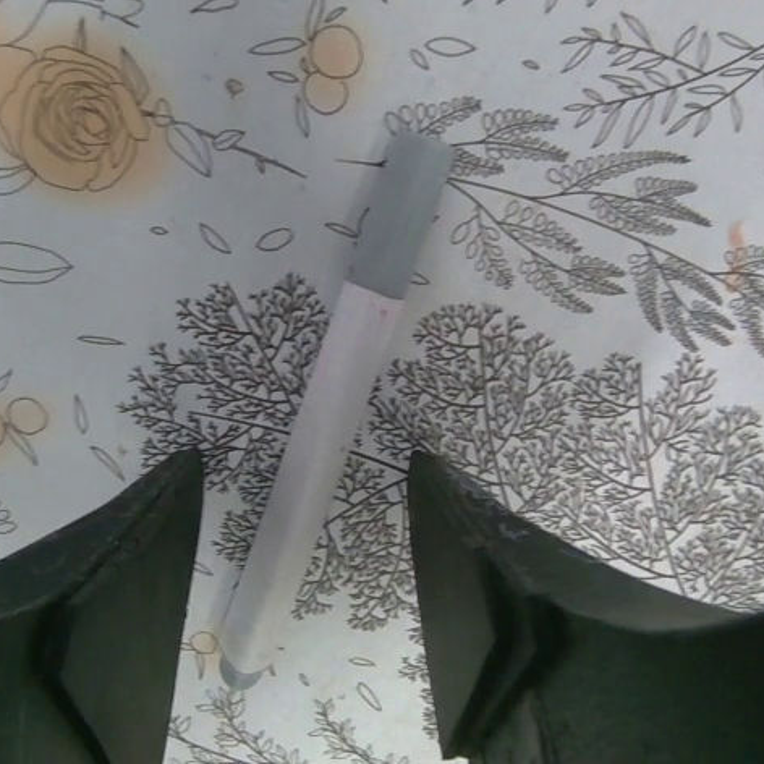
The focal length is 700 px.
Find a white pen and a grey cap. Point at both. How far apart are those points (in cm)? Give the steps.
White pen: at (353, 358), depth ≈ 14.6 cm
Grey cap: at (410, 182), depth ≈ 13.8 cm
Difference in the image plane ≈ 3.7 cm
Depth difference = 14.6 − 13.8 = 0.8 cm
Straight-line distance = √(difference in the image plane² + depth difference²) = √(3.7² + 0.8²) = 3.8 cm
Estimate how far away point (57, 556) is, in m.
0.09
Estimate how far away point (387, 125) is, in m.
0.14
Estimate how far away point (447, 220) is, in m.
0.14
